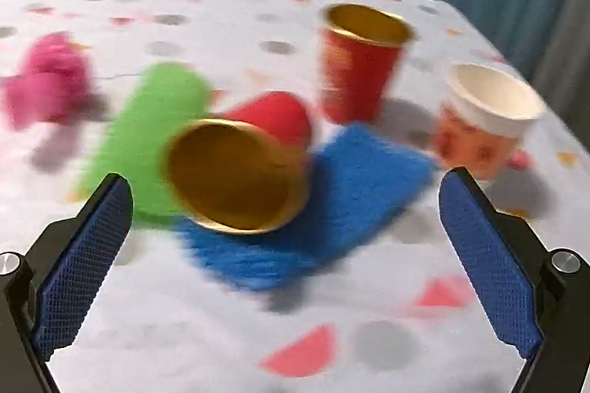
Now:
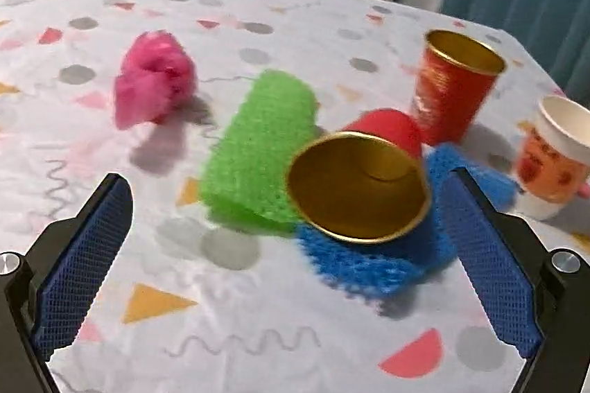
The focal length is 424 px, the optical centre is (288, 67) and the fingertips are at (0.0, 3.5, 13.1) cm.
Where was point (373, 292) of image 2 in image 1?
[258, 285]
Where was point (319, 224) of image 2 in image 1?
[198, 216]
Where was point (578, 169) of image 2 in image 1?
[498, 142]
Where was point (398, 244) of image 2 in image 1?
[282, 234]
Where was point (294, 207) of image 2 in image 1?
[175, 200]
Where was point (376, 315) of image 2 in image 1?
[261, 309]
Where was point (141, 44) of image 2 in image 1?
[35, 48]
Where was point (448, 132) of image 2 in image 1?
[358, 110]
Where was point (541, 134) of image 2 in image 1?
[453, 106]
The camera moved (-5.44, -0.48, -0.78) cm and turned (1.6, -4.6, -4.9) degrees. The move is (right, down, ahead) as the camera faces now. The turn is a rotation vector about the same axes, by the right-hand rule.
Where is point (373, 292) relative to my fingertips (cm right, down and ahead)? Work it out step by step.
In image 1: (258, 285)
Lens distortion: too large to triangulate
Depth: about 20.0 cm
Right of the camera: about 4.6 cm
Down from the camera: about 12.1 cm
From the fingertips = (right, down, depth) - fingertips = (4.6, 12.1, 20.0) - (0.0, 3.5, 13.1) = (4.6, 8.6, 6.9) cm
Between the fingers? no
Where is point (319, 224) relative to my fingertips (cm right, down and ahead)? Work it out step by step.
In image 1: (198, 216)
Lens distortion: too large to triangulate
Depth: about 22.1 cm
Right of the camera: about 1.7 cm
Down from the camera: about 8.6 cm
From the fingertips = (right, down, depth) - fingertips = (1.7, 8.6, 22.1) - (0.0, 3.5, 13.1) = (1.7, 5.1, 9.0) cm
Between the fingers? no
